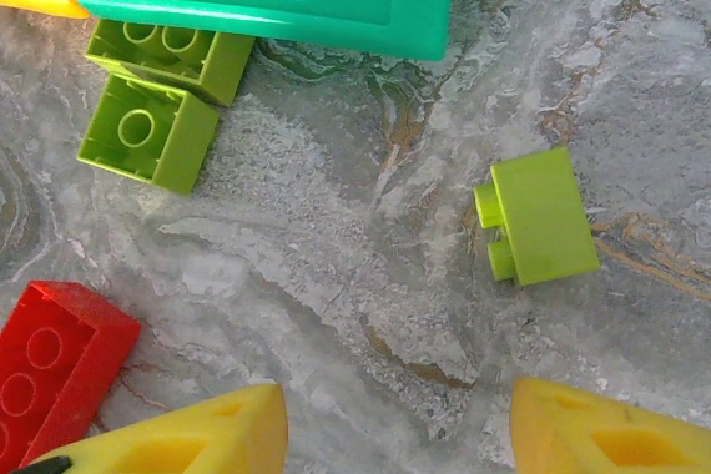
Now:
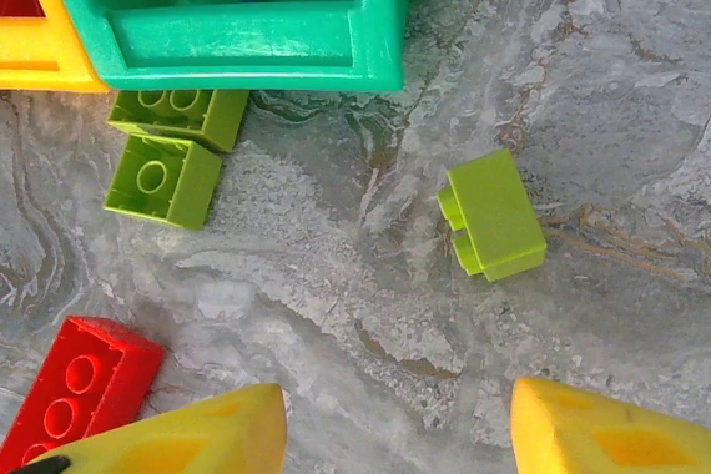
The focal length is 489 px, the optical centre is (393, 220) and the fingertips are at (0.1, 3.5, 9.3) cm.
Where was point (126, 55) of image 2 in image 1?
out of view
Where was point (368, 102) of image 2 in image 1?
[394, 66]
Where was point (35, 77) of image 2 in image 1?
out of view
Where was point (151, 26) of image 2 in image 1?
out of view
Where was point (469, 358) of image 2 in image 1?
[484, 369]
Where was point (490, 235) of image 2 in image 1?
[535, 243]
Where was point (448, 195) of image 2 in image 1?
[489, 192]
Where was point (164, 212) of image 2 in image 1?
[149, 172]
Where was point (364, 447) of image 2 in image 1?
[361, 452]
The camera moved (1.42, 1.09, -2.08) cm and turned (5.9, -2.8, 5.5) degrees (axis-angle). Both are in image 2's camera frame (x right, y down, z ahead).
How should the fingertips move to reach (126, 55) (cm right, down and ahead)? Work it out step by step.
In image 1: out of view, so can't triangulate
Estimated depth ~ 17.9 cm
Right of the camera = (x - centre x) * depth / focal length = (126 - 393) * 17.9 / 489 = -9.8 cm
Down from the camera = (y - centre y) * depth / focal length = (55 - 220) * 17.9 / 489 = -6.0 cm
From the fingertips = (right, down, depth) - fingertips = (-9.8, -6.0, 17.9) - (0.1, 3.5, 9.3) = (-9.9, -9.5, 8.6) cm
Between the fingers? no
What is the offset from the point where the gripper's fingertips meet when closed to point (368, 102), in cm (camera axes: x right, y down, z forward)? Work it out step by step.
In image 1: (394, 66)
Lens distortion: small
Without the rotation = (394, 66) rotated by (-5.9, 2.8, -5.5) degrees = (406, 119)
Parallax in x = 406 - 368 = 38 px
Pixels from centre = 406 - 393 = 13 px
Depth = (focal length * move right - pixels from centre * move ahead) / parallax = (489 * 1.42 - 13 * (-2.08)) / 38 = (694.38 - (-27.04)) / 38 = 721.42 / 38 = 19.0 cm
Right of the camera = (x - centre x) * depth / focal length = (368 - 393) * 19.0 / 489 = -1.0 cm
Down from the camera = (y - centre y) * depth / focal length = (102 - 220) * 19.0 / 489 = -4.6 cm
From the fingertips = (right, down, depth) - fingertips = (-1.0, -4.6, 19.0) - (0.1, 3.5, 9.3) = (-1.1, -8.1, 9.7) cm
Between the fingers? no
